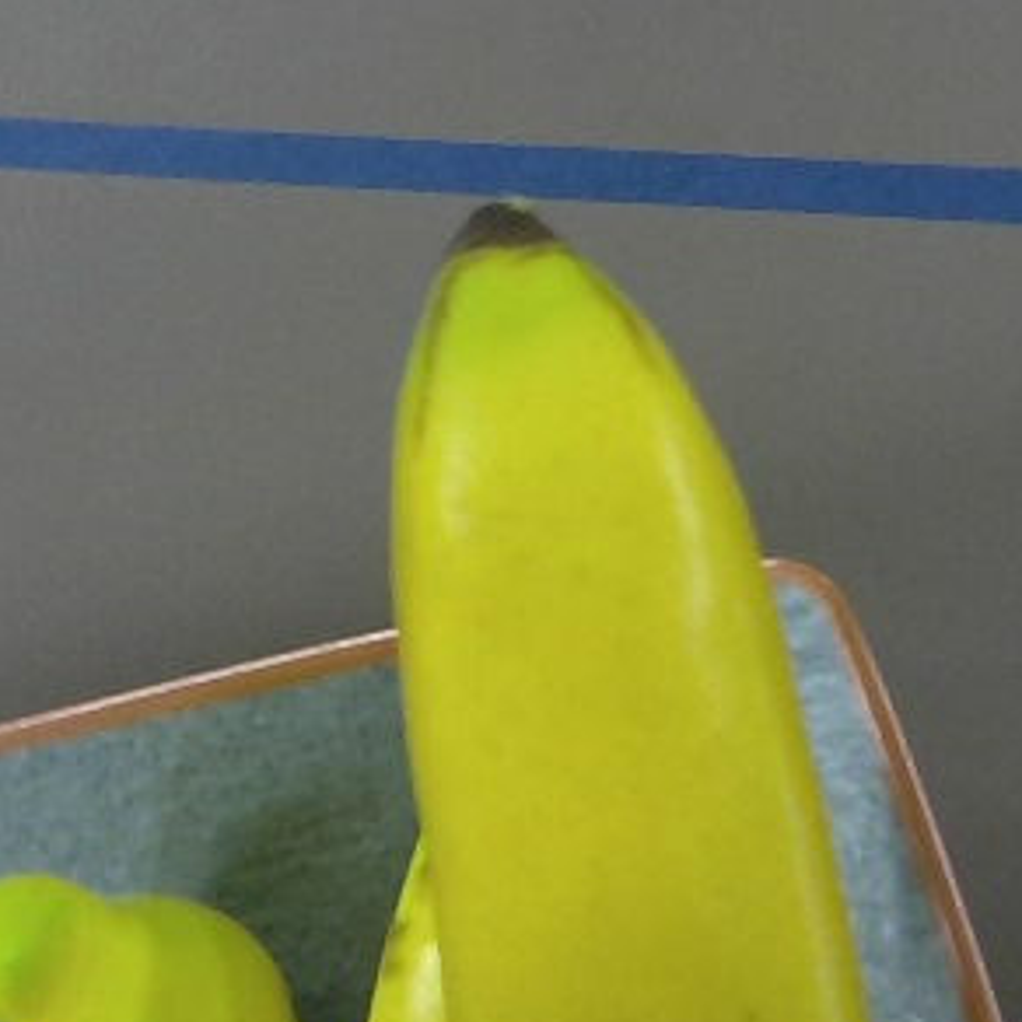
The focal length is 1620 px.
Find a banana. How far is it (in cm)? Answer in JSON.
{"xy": [642, 918], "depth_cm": 12.7}
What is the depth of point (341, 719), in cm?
22.5
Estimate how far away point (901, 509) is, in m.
0.277
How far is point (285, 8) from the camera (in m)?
0.311
